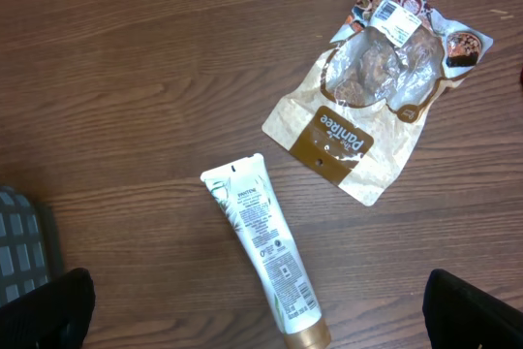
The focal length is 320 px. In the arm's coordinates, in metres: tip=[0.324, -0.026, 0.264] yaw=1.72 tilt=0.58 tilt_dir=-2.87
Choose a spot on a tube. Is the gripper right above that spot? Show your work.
Tube: at (236, 180)
Where the gripper would land: (271, 234)
Gap right in the image ≈ -0.039 m
Gap up in the image ≈ 0.058 m
Image right, in the arm's axes = (cos(yaw), sin(yaw)) = (cos(1.72), sin(1.72)) = (-0.149, 0.989)
Image up, in the arm's axes = (-sin(yaw), cos(yaw)) = (-0.989, -0.149)
Move = gap right · image right + gap up · image up = -0.039 · (-0.149, 0.989) + 0.058 · (-0.989, -0.149) = (-0.052, -0.047) m
Target = tip + move = (0.324, -0.026) + (-0.052, -0.047) = (0.272, -0.073) m
Distance to move = √((-0.052)² + (-0.047)²) = 0.070 m
Lined up (within 0.02 m)? 0.070 ≥ 0.02, so no
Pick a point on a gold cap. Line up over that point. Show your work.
Gold cap: at (318, 333)
Where the gripper would land: (271, 234)
Gap right in the image ≈ 0.046 m
Gap up in the image ≈ -0.097 m
Image right, in the arm's axes = (cos(yaw), sin(yaw)) = (cos(1.72), sin(1.72)) = (-0.149, 0.989)
Image up, in the arm's axes = (-sin(yaw), cos(yaw)) = (-0.989, -0.149)
Move = gap right · image right + gap up · image up = 0.046 · (-0.149, 0.989) + (-0.097) · (-0.989, -0.149) = (0.089, 0.060) m
Target = tip + move = (0.324, -0.026) + (0.089, 0.060) = (0.413, 0.034) m
Distance to move = √(0.089² + 0.060²) = 0.107 m
Lined up to begin with (within 0.02 m)? 0.107 ≥ 0.02, so no
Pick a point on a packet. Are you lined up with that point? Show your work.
Packet: at (346, 122)
Where the gripper would land: (271, 234)
Gap right in the image ≈ 0.084 m
Gap up in the image ≈ 0.125 m
Image right, in the arm's axes = (cos(yaw), sin(yaw)) = (cos(1.72), sin(1.72)) = (-0.149, 0.989)
Image up, in the arm's axes = (-sin(yaw), cos(yaw)) = (-0.989, -0.149)
Move = gap right · image right + gap up · image up = 0.084 · (-0.149, 0.989) + 0.125 · (-0.989, -0.149) = (-0.136, 0.064) m
Target = tip + move = (0.324, -0.026) + (-0.136, 0.064) = (0.188, 0.038) m
Distance to move = √((-0.136)² + 0.064²) = 0.150 m
Lined up (within 0.02 m)? 0.150 ≥ 0.02, so no
